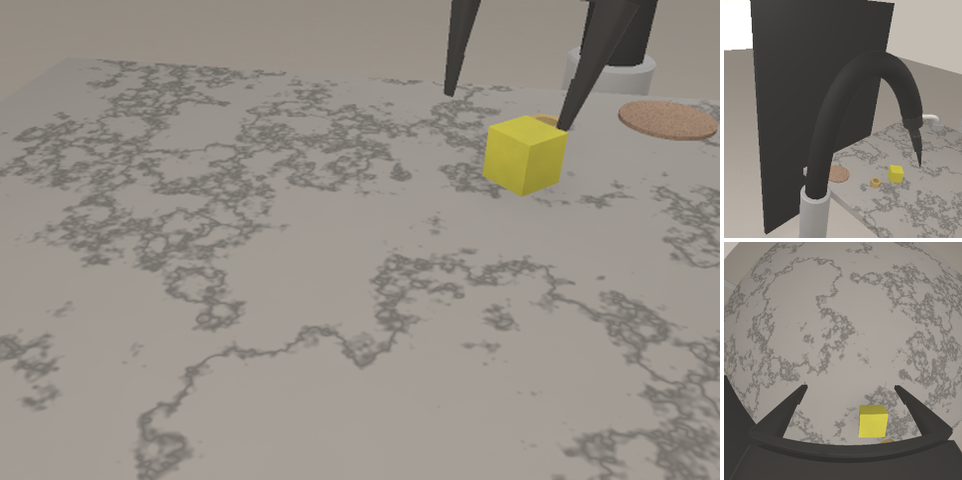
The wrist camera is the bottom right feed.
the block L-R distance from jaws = 3 cm to the right.
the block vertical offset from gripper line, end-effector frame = 7 cm down.
